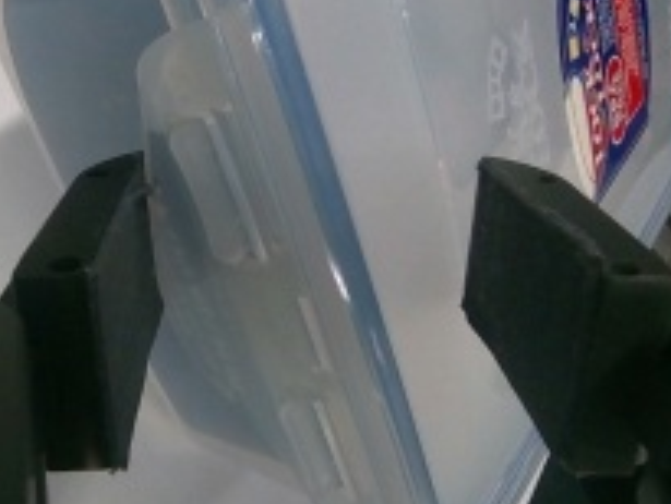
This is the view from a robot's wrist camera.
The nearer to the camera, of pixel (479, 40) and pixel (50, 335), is pixel (50, 335).
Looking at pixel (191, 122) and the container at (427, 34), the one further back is the container at (427, 34).
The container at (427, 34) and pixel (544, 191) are 0.040 metres apart.
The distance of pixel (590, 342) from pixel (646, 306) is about 0.007 metres.
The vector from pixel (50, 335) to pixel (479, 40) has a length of 0.096 metres.
